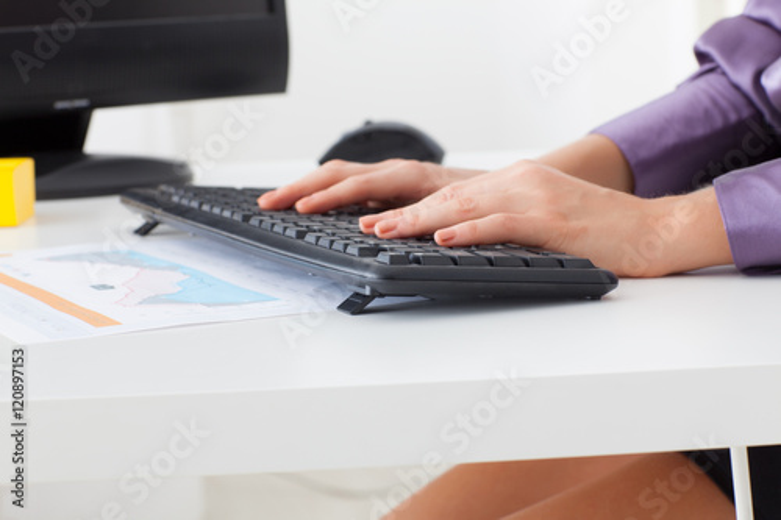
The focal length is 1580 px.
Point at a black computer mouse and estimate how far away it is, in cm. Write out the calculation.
Location: (385, 144)
Endpoints: (320, 158), (438, 144)
Size in pixels = √((438 − 320)² + (158 − 144)²) = 119 px
Real size ≈ 12.0 cm
Distance from the camera = focal length × real size ÷ size in pixels = 1580 × 12.0 ÷ 119 = 159.3 cm
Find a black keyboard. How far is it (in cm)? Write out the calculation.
Location: (366, 252)
Endpoints: (122, 200), (609, 289)
Size in pixels = √((609 − 122)² + (289 − 200)²) = 495 px
Real size ≈ 31.5 cm
Distance from the camera = focal length × real size ÷ size in pixels = 1580 × 31.5 ÷ 495 = 100.5 cm
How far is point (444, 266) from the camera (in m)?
0.978
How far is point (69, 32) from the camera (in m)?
1.679
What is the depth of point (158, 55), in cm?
173.5
